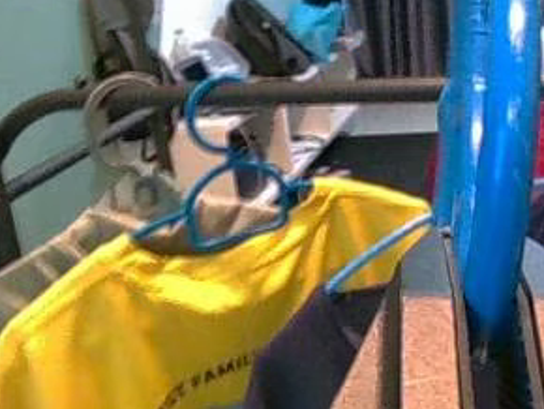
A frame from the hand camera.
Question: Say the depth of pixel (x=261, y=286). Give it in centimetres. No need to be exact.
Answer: 57 cm, roughly.

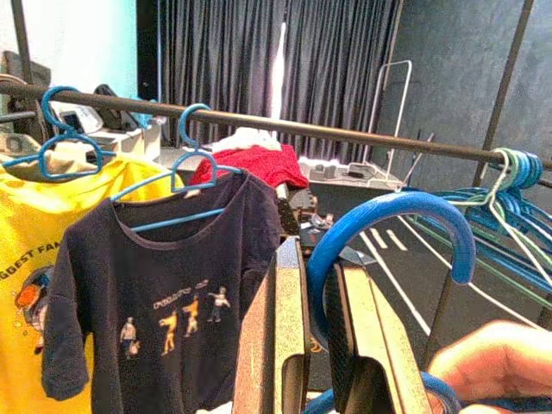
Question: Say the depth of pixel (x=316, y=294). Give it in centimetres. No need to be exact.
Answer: 9 cm, roughly.

